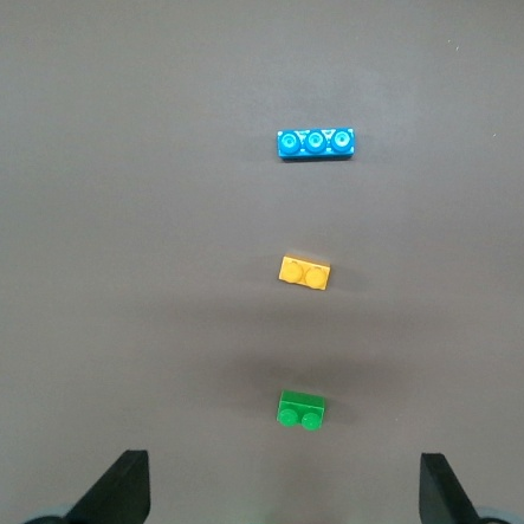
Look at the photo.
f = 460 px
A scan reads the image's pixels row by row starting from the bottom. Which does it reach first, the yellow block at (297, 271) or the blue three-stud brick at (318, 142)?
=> the yellow block
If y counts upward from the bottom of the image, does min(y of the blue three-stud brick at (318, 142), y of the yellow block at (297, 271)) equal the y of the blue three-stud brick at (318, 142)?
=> no
